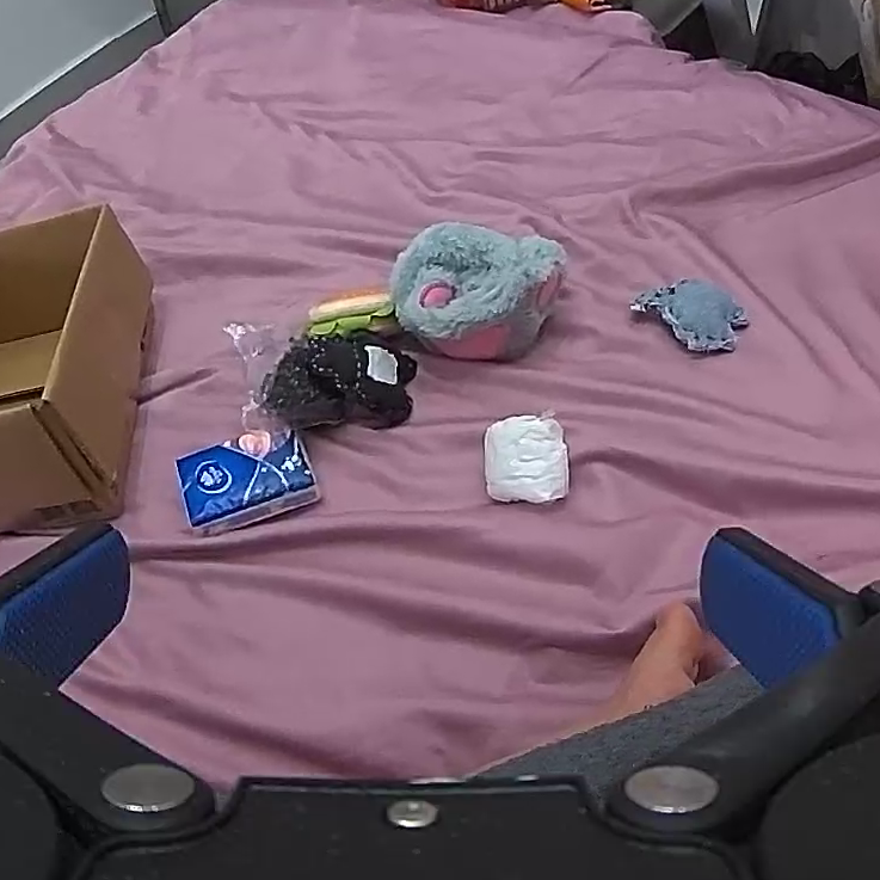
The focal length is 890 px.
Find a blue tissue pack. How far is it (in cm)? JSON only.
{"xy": [248, 478], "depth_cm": 46.6}
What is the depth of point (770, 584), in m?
0.103
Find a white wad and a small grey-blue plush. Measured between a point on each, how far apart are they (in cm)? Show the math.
White wad: pixel (528, 459), depth ~ 44.9 cm
Small grey-blue plush: pixel (691, 314), depth ~ 50.1 cm
Offset in the image plane ~ 12.7 cm
Depth offset = 50.1 - 44.9 = 5.2 cm
Straight-line distance = sqrt(offset in the image plane**2 + depth offset**2) = sqrt(12.7**2 + 5.2**2) = 13.7 cm
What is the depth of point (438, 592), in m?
0.423
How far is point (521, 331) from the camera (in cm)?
51.0
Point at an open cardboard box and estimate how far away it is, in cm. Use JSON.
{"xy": [6, 367], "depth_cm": 60.1}
